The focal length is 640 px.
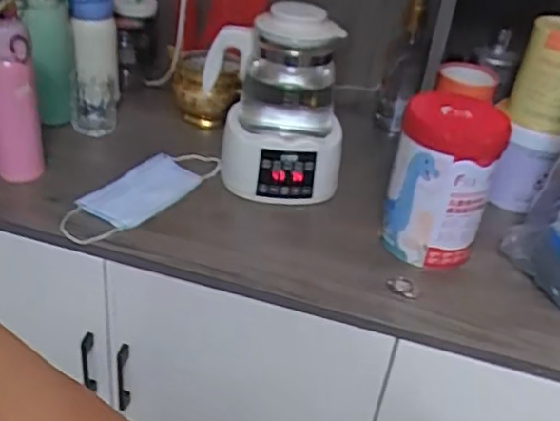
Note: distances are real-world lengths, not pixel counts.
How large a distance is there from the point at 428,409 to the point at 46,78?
2.366ft

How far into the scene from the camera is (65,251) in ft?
2.682

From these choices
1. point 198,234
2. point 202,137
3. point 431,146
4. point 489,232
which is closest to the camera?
point 431,146

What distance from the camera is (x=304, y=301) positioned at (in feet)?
2.507

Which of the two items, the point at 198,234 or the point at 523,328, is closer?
the point at 523,328

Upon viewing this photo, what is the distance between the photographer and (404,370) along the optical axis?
0.777 metres

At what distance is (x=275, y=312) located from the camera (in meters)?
0.783

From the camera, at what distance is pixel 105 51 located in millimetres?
1021

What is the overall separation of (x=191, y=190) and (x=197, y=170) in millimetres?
90

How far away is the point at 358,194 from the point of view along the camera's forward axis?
0.931 meters

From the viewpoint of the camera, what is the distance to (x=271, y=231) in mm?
866

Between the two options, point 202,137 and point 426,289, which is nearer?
point 426,289

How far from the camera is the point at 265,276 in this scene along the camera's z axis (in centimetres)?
78.7

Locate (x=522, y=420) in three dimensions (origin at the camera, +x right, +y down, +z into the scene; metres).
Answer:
(0.289, 0.250, 0.765)

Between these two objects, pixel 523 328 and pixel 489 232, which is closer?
pixel 523 328

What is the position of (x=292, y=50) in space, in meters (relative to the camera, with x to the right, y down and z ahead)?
(0.016, -0.204, 0.814)

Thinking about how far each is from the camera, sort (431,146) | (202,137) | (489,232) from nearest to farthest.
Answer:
(431,146) → (489,232) → (202,137)

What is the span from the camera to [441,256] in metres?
0.822

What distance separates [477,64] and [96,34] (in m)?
0.631

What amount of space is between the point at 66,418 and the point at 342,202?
0.630 m

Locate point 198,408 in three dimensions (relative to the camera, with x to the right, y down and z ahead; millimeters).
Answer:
(-115, 279, 912)

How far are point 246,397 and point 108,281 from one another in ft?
0.807

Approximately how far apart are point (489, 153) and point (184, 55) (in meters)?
0.535
